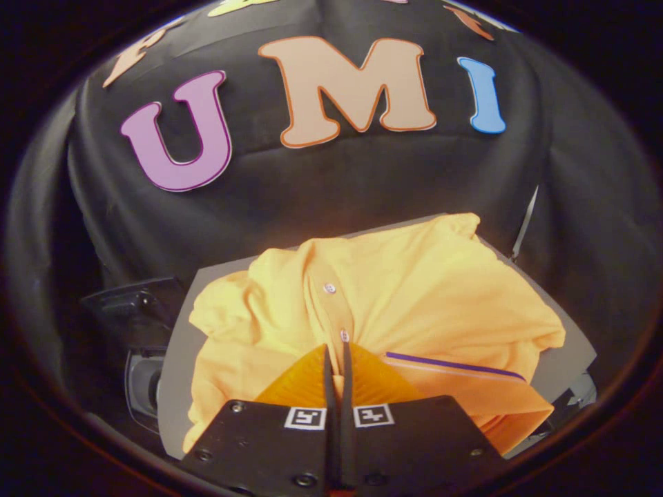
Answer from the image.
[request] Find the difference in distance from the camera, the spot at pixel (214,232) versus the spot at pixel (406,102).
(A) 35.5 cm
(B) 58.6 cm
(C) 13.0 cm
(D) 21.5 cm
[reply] C
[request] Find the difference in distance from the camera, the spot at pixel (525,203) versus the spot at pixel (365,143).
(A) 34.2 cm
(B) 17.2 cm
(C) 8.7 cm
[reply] B
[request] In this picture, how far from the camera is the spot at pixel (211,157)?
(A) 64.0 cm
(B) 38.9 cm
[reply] B
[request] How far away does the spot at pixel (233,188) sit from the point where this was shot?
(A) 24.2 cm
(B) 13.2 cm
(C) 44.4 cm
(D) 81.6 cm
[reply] C
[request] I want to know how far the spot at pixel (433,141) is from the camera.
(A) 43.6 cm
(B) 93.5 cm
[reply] A
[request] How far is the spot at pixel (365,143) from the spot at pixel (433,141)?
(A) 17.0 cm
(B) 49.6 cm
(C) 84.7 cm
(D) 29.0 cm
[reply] A
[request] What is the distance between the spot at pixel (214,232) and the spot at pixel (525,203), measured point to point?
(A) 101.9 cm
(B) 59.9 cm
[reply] A
